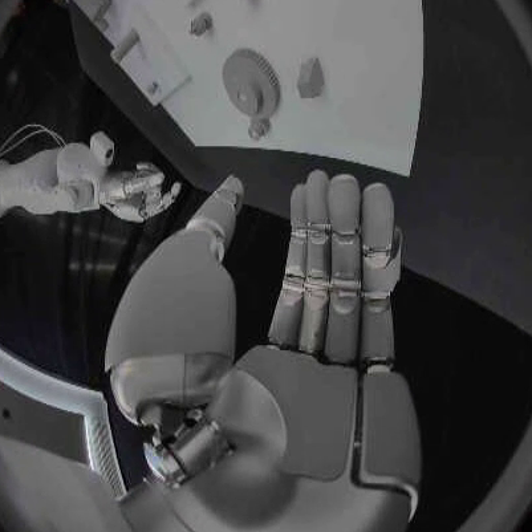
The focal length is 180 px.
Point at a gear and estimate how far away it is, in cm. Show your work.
Location: (251, 84)
Edges: (235, 51), (268, 117)
Apparent size = sqrt((268 - 235)**2 + (117 - 51)**2) = 74 px
Real size ~ 5.7 cm
Depth = focal length * real size / apparent size = 180 * 5.7 / 74 = 13.9 cm
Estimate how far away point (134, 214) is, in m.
0.314
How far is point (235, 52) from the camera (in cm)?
12.5
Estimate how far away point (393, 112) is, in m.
0.096
